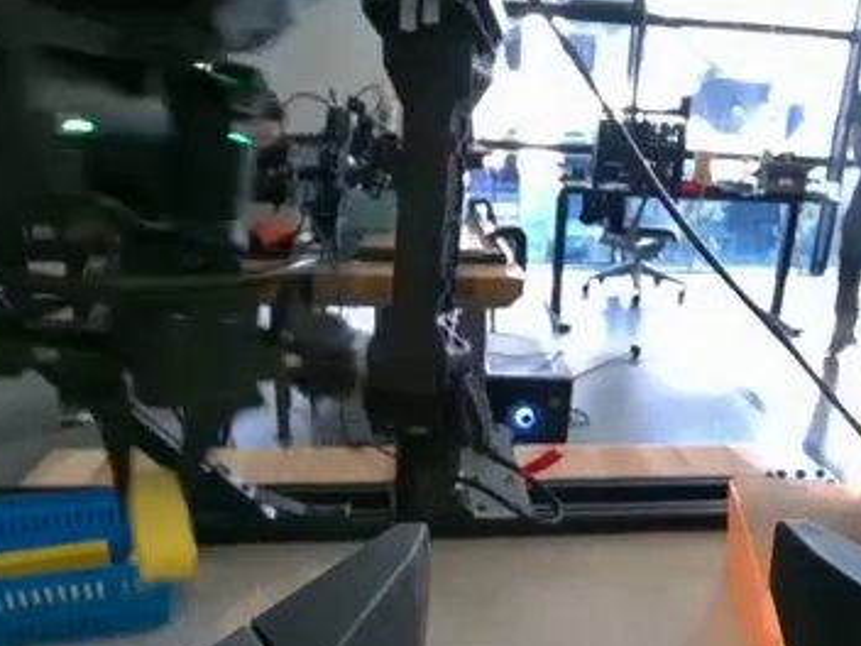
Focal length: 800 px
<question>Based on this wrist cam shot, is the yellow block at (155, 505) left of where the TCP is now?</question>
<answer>yes</answer>
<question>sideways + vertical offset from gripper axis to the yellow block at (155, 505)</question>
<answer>left by 8.0 inches, down by 4.6 inches</answer>
